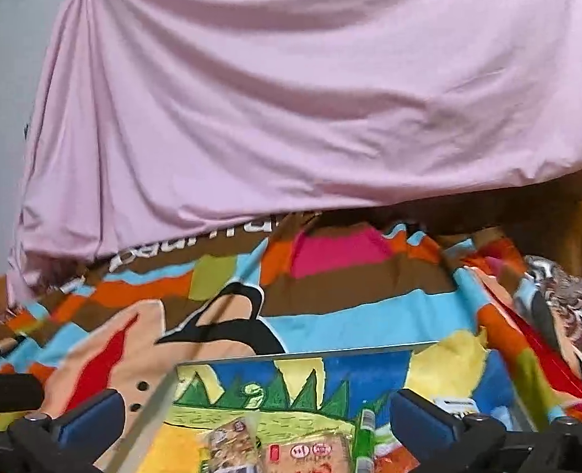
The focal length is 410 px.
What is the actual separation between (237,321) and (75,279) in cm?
44.6

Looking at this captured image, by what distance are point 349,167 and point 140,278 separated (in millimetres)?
374

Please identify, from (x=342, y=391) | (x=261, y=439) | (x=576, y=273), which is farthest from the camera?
(x=576, y=273)

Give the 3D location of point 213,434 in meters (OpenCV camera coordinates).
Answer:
(-0.063, 0.164, 0.310)

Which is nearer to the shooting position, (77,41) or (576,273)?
(576,273)

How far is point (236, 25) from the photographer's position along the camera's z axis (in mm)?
773

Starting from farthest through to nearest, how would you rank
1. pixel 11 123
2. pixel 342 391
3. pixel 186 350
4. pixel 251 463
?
1. pixel 11 123
2. pixel 186 350
3. pixel 342 391
4. pixel 251 463

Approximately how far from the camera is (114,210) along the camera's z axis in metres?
0.833

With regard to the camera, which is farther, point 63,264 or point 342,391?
point 63,264

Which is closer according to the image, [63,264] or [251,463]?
[251,463]

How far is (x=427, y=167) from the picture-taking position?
23.89 inches

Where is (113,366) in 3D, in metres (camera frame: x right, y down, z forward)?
(-0.215, 0.155, 0.450)

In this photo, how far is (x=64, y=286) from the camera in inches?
28.54

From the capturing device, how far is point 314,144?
678mm

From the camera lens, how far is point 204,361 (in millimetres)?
452

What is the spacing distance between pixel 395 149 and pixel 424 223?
14.0 cm

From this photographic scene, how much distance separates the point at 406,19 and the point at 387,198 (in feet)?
1.041

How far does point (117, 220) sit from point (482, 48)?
2.497ft

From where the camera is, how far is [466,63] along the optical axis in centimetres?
56.3

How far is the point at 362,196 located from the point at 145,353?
39.4 cm

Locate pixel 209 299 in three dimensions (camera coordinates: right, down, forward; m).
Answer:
(-0.110, 0.085, 0.546)

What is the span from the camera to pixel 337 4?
671 mm

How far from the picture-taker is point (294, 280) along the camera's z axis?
552mm
